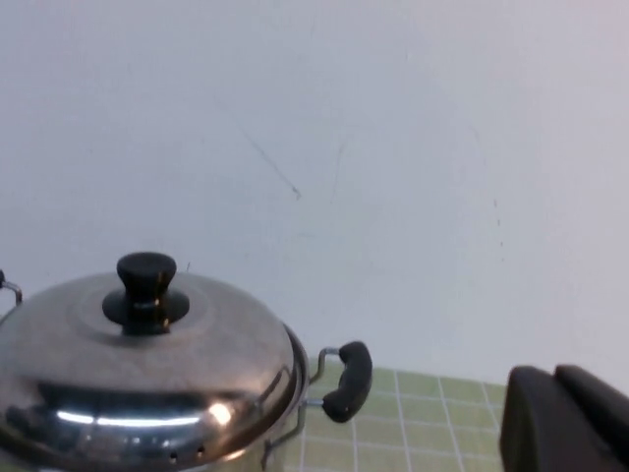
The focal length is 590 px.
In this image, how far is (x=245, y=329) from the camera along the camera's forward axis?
39.0cm

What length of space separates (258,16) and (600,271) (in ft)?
1.330

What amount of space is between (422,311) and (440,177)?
5.69 inches

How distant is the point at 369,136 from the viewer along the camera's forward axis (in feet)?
1.800

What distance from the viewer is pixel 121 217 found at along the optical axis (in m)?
0.594

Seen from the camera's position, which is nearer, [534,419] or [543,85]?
[534,419]

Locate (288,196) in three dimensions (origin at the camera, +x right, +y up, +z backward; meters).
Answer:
(-0.023, 0.051, -0.576)

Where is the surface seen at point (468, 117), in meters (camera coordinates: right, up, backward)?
(0.140, 0.118, -0.538)

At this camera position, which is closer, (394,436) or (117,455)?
(117,455)

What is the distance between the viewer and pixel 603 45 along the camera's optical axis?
51.0cm

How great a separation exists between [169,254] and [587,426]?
21.65 inches

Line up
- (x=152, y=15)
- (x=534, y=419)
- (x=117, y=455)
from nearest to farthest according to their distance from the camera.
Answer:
(x=534, y=419) < (x=117, y=455) < (x=152, y=15)

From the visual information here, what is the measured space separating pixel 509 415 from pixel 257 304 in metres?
0.327

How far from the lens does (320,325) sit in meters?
0.634

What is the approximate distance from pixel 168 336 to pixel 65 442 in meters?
0.078

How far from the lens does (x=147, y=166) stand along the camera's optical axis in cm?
57.0

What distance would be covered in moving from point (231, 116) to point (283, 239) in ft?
0.427

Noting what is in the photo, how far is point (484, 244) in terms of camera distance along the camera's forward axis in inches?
23.09

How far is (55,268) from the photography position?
2.031 ft

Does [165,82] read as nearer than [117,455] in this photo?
No

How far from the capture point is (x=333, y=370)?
625 millimetres

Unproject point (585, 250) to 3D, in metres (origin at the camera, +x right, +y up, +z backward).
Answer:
(0.265, -0.001, -0.584)

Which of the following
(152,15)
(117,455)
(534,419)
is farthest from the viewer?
(152,15)
